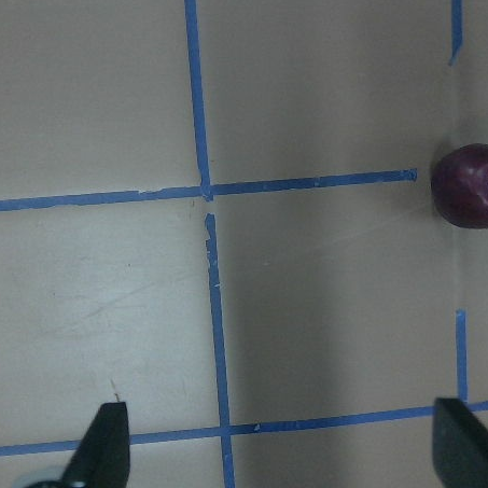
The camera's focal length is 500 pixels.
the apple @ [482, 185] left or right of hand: Right
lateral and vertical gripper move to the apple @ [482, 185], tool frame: 18.1 centimetres to the right, 6.6 centimetres up
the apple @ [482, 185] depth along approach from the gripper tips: 25.1 centimetres
